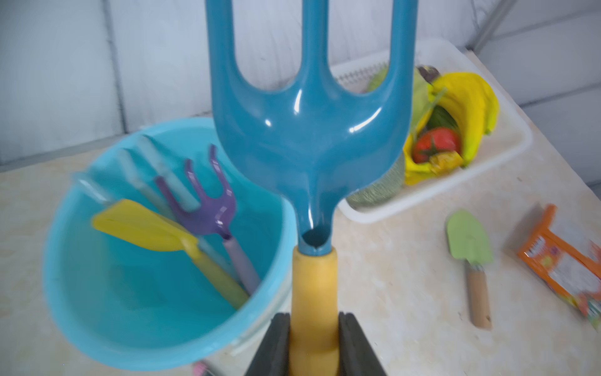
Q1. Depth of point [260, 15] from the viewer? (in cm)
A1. 36.5 centimeters from the camera.

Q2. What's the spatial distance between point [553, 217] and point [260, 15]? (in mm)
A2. It comes to 625 millimeters.

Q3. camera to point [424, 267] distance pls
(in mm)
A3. 358 millimeters or so.

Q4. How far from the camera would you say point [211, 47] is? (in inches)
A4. Roughly 2.8 inches.

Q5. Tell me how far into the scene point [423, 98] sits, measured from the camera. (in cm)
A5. Somewhere near 31.4 centimeters.

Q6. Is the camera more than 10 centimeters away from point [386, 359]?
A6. yes

